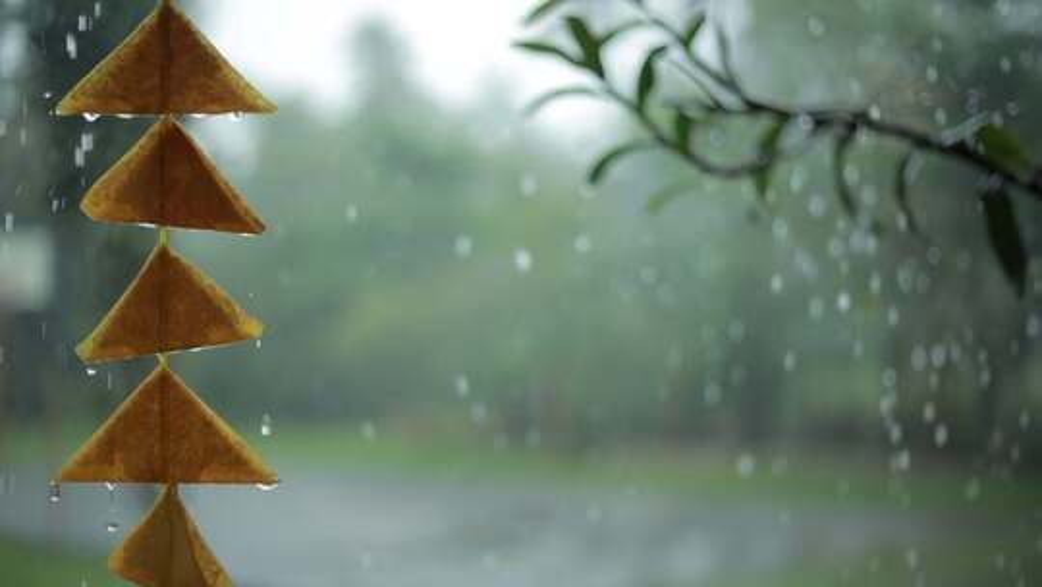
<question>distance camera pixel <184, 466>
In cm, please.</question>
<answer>Close to 57.8 cm.</answer>
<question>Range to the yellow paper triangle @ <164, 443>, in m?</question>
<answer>Approximately 0.579 m.</answer>
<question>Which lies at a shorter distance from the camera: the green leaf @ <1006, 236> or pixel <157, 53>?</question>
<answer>Pixel <157, 53> is nearer the lens.</answer>
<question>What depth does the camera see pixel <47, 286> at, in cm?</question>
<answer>97.9 cm.</answer>
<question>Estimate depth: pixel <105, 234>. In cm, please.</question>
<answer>It's about 90.6 cm away.</answer>
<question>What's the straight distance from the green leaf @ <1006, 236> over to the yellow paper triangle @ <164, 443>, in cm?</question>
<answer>Approximately 44.0 cm.</answer>
